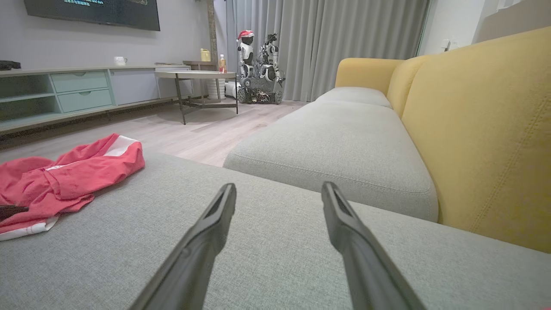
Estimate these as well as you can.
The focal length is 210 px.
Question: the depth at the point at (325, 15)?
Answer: 307 centimetres

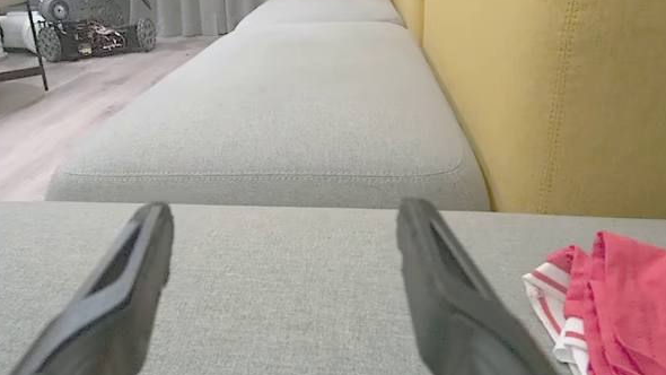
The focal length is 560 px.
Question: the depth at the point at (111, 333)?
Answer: 8 centimetres

